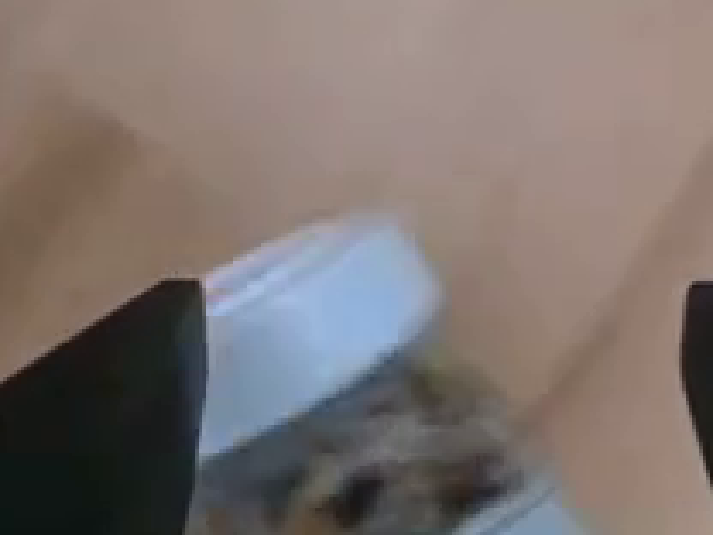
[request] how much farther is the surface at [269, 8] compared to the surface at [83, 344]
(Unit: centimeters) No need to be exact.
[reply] around 7 centimetres
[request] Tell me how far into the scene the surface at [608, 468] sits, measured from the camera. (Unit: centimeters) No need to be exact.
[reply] around 17 centimetres
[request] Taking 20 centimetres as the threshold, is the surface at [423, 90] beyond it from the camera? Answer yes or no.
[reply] no
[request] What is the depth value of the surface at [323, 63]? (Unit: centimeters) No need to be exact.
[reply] around 16 centimetres
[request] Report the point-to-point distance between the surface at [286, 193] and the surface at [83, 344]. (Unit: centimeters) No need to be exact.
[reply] around 7 centimetres
